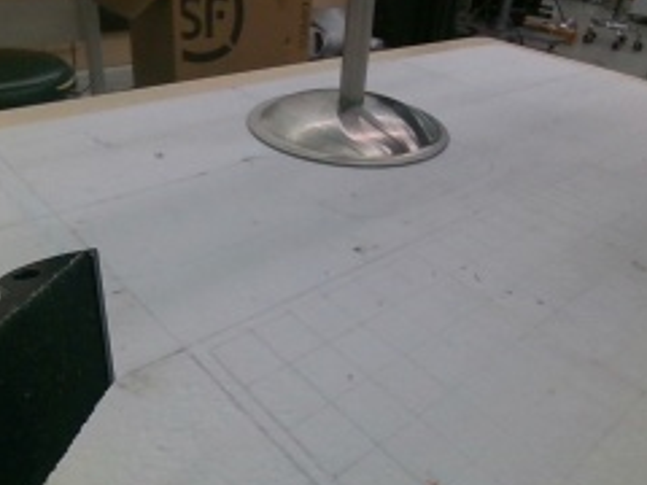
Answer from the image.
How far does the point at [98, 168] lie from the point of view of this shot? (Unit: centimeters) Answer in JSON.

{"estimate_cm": 35.3}

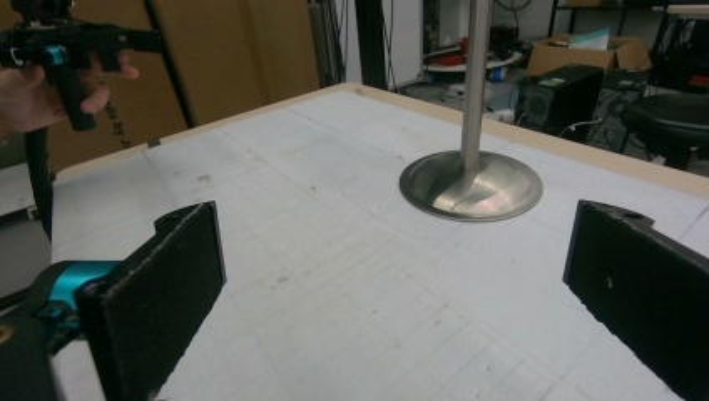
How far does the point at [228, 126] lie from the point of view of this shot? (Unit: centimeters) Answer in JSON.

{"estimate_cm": 63.6}

